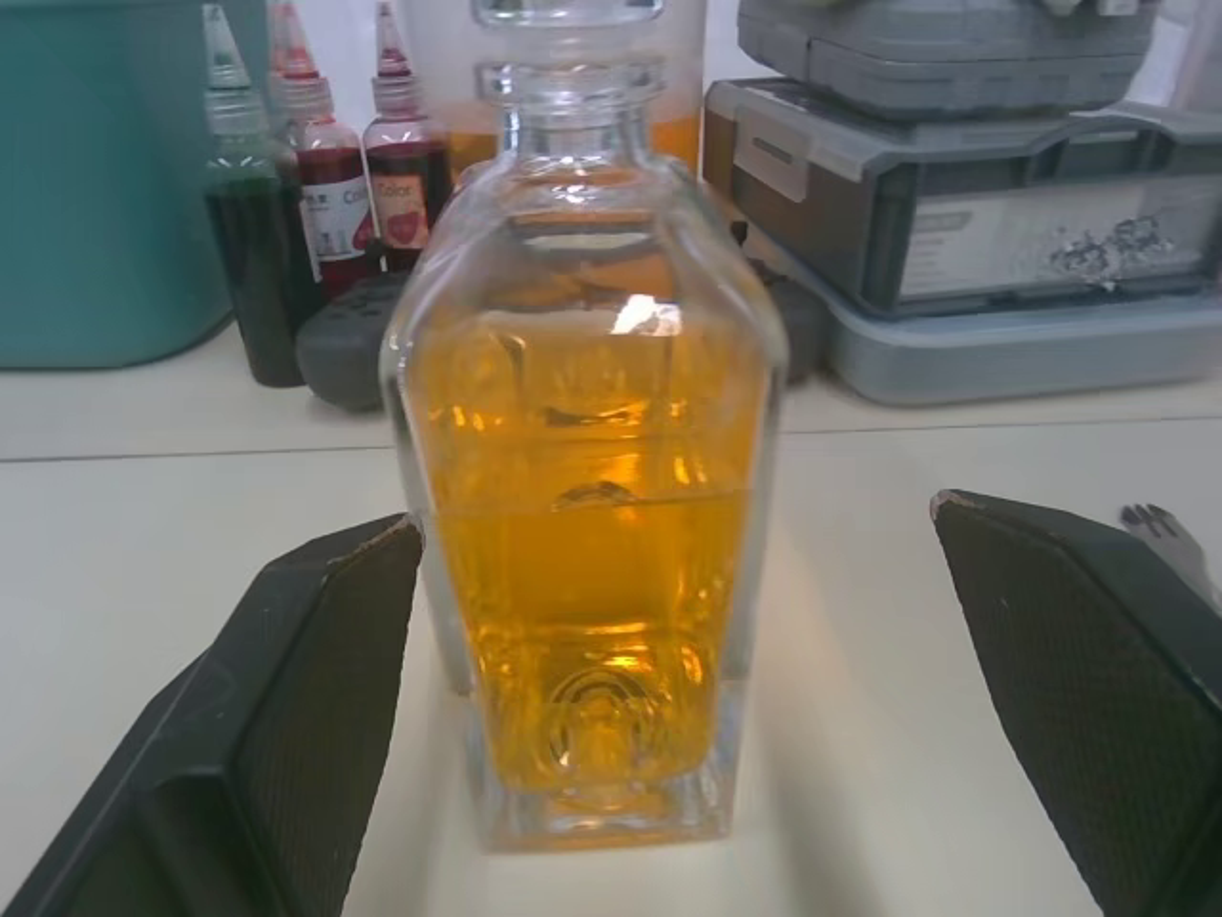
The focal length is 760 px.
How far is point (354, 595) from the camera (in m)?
0.077
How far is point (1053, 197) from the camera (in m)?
0.279
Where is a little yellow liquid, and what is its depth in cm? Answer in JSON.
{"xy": [592, 453], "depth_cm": 10.9}
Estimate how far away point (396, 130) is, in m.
0.342
